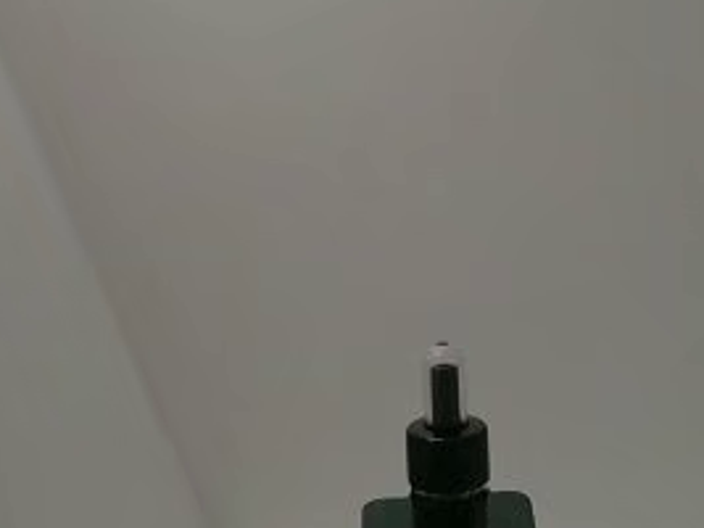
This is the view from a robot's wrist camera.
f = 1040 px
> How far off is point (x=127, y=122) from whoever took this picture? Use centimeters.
69.0 cm
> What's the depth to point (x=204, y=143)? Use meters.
0.630 m
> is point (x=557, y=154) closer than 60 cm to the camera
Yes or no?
Yes
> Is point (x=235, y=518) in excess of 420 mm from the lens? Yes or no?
Yes
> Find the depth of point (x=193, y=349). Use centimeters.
76.5 cm
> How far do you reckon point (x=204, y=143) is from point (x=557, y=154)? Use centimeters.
26.2 cm
